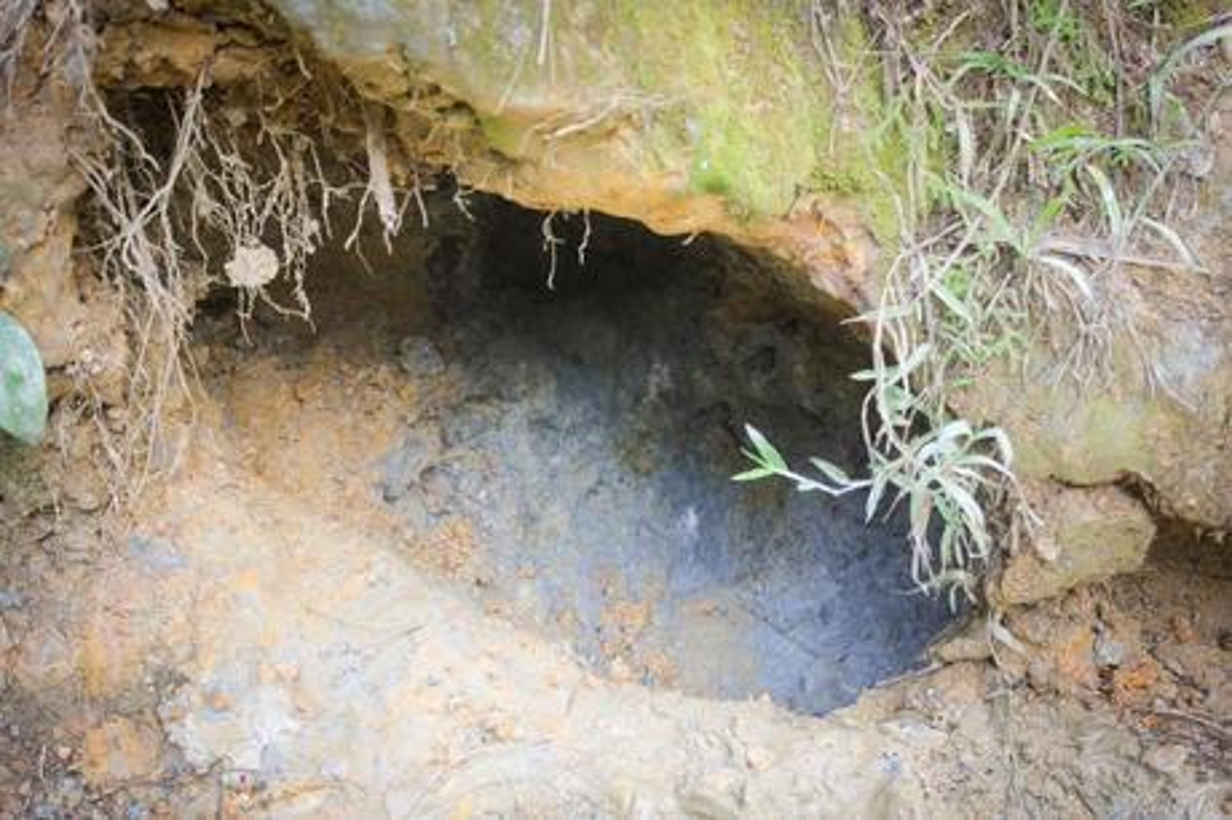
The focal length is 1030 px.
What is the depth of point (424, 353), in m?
0.828
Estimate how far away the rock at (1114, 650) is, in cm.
65.6
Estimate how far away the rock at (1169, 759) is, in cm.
60.0
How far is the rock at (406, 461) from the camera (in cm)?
81.7
